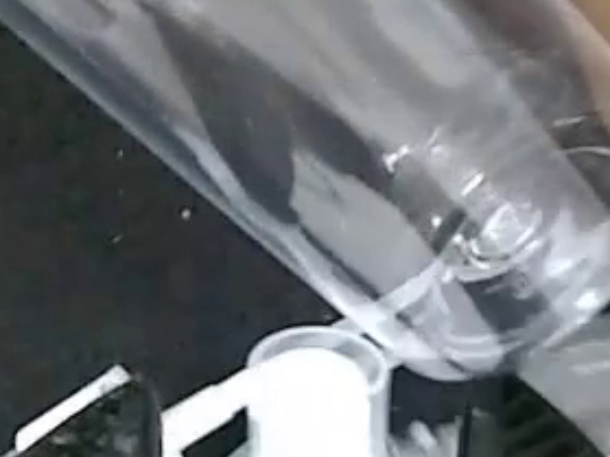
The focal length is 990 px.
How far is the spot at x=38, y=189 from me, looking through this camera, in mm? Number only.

131

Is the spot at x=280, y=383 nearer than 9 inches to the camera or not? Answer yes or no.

yes

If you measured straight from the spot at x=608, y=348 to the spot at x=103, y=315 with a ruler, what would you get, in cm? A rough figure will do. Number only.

7

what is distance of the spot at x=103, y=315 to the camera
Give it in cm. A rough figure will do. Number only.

14

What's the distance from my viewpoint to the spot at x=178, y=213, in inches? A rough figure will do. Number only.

5

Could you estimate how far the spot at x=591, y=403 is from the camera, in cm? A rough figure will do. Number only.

15

